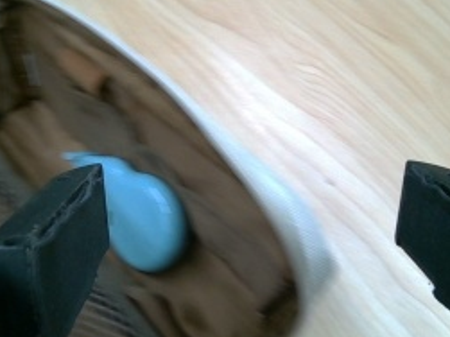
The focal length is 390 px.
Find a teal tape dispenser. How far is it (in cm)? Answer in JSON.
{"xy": [146, 210], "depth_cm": 18.5}
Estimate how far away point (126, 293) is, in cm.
16.9
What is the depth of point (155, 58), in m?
0.289
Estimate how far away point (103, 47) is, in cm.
16.0
